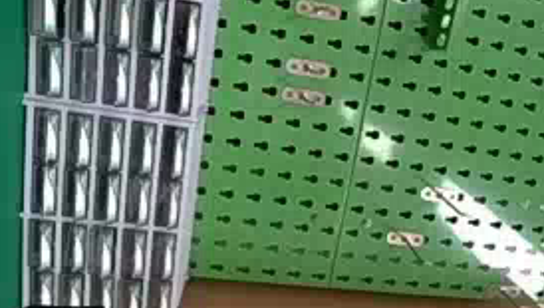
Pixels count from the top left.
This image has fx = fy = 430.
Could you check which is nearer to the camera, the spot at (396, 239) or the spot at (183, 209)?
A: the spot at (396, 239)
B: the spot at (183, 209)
B
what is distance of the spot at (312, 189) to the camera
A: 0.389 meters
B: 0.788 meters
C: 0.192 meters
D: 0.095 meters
B
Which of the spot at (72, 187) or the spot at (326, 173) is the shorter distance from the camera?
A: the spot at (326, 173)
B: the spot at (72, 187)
B
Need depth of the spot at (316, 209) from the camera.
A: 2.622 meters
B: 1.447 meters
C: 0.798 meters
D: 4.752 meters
C
